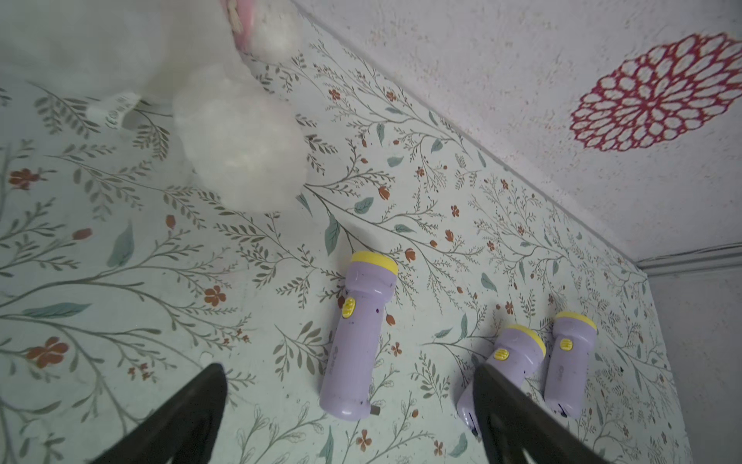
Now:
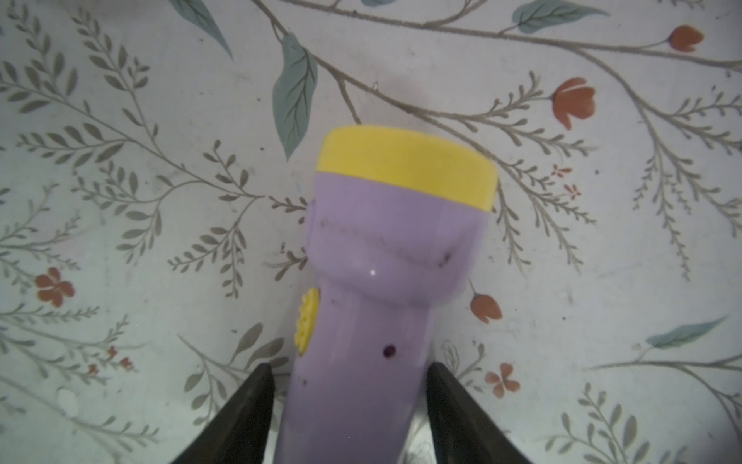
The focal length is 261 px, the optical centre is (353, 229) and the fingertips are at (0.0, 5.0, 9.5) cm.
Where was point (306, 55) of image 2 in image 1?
[337, 222]
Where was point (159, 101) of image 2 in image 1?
[282, 224]
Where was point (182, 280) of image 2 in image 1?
[280, 298]
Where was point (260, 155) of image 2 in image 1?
[318, 252]
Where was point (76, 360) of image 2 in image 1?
[218, 336]
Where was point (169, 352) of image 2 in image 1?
[269, 333]
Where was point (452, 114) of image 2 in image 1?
[380, 251]
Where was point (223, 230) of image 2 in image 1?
[301, 279]
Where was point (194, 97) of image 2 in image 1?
[296, 226]
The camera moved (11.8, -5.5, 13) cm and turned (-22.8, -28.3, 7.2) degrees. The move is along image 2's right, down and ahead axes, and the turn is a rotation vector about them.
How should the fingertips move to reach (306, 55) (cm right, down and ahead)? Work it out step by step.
In image 1: (337, 222)
Lens distortion: small
Corrected for the turn = (337, 222) rotated by (22.8, 28.3, -7.2) degrees = (472, 95)
Disparity in x = 472 - 306 = 166 px
Pixels from centre = 472 - 353 = 119 px
Depth = (focal length · move right - pixels from centre · move ahead) / disparity = (261 · 11.8 - 119 · 13) / 166 = (3079.8 - 1547) / 166 = 1532.8 / 166 = 9.2 cm
Right of the camera ≈ -1.7 cm
Down from the camera ≈ -5.8 cm
From the fingertips = (right, down, depth) - fingertips = (-1.7, -5.8, 9.2) - (0.0, 5.0, 9.5) = (-1.7, -10.8, -0.3) cm
Between the fingers? no
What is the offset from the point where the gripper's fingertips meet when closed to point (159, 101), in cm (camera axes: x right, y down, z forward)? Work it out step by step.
In image 1: (282, 224)
Lens distortion: small
Corrected for the turn = (282, 224) rotated by (22.8, 28.3, -7.2) degrees = (407, 113)
Disparity in x = 407 - 159 = 248 px
Pixels from centre = 407 - 353 = 54 px
Depth = (focal length · move right - pixels from centre · move ahead) / disparity = (261 · 11.8 - 54 · 13) / 248 = (3079.8 - 702) / 248 = 2377.8 / 248 = 9.6 cm
Right of the camera ≈ -7.1 cm
Down from the camera ≈ -4.4 cm
From the fingertips = (right, down, depth) - fingertips = (-7.1, -4.4, 9.6) - (0.0, 5.0, 9.5) = (-7.1, -9.4, 0.1) cm
Between the fingers? no
